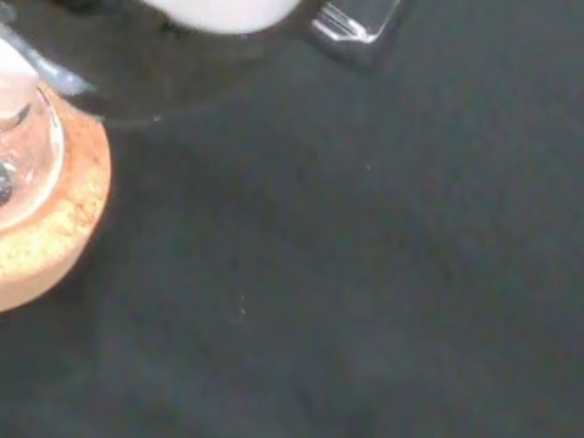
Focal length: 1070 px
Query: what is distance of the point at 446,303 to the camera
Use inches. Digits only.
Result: 14.7
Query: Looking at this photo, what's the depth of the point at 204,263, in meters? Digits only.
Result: 0.344
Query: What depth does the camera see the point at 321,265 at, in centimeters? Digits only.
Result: 36.1
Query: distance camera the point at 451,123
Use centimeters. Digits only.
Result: 40.7
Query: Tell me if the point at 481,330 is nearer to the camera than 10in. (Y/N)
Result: N
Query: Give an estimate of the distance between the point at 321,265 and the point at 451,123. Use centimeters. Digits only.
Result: 8.6
